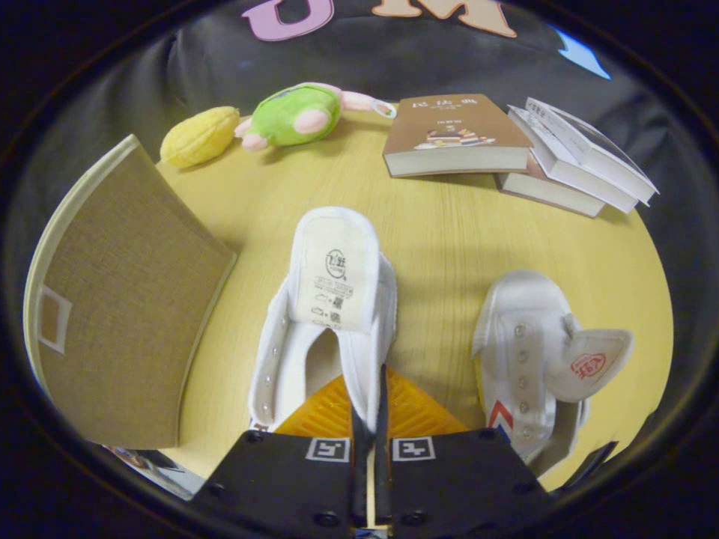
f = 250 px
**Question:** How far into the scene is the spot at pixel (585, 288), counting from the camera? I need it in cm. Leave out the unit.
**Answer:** 19.2

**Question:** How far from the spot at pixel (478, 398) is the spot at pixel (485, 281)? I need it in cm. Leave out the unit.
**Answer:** 12.0

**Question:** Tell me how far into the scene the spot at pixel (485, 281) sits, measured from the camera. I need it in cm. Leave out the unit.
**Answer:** 20.6

